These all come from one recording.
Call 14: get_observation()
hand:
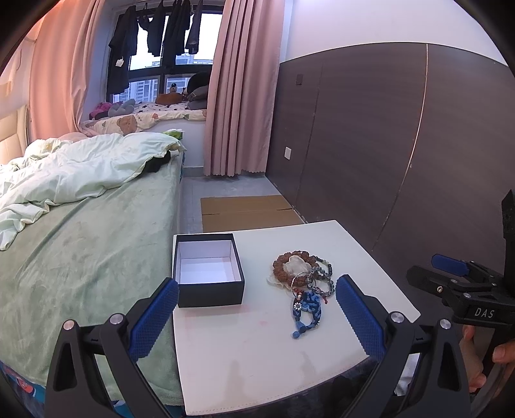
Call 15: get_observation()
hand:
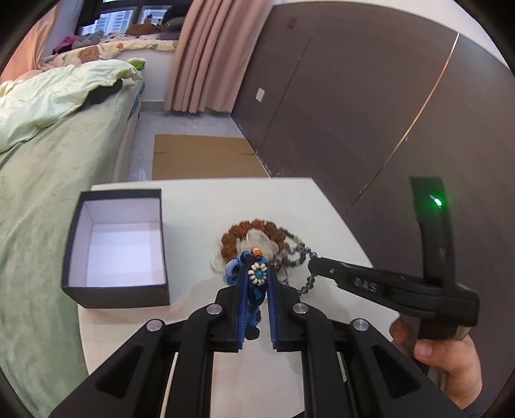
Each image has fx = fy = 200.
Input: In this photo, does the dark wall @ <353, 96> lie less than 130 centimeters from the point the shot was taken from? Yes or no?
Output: yes
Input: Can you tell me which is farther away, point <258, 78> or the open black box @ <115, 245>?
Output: point <258, 78>
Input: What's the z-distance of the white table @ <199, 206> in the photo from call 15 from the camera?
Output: 28.4 centimeters
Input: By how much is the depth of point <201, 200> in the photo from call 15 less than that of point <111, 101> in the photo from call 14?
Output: 146.0 centimeters
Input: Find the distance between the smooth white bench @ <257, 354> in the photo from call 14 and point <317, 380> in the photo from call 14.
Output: 9.5 centimeters
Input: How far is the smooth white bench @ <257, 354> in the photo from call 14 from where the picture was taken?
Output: 23.1 centimeters
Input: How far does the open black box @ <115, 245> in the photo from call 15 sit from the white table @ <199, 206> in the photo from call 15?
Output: 13.5 centimeters
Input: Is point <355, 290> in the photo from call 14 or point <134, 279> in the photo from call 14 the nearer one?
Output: point <355, 290> in the photo from call 14
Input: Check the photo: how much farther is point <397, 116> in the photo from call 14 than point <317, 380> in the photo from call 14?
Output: 37.9 centimeters
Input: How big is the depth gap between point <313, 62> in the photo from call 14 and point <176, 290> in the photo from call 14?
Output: 89.2 centimeters
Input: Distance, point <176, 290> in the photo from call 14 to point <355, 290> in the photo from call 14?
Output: 9.7 centimeters
